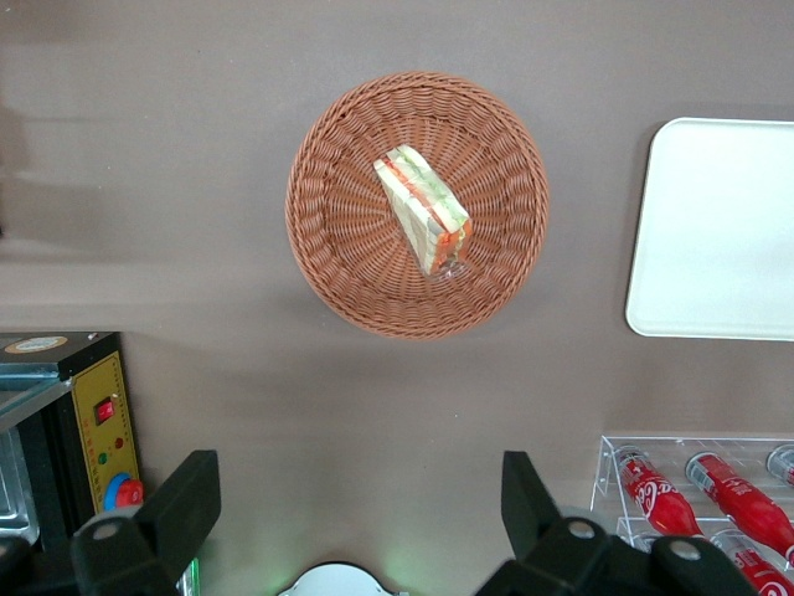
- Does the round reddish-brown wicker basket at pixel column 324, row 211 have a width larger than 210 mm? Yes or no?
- yes
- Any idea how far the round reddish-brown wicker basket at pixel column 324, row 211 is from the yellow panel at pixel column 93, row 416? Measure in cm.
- They're about 37 cm apart.
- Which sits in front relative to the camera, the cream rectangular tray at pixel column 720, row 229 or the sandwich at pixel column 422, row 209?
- Going with the sandwich.
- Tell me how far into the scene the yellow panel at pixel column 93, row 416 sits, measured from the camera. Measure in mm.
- 565 mm from the camera.
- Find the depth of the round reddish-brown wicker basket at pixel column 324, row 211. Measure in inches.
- It's roughly 23 in from the lens.
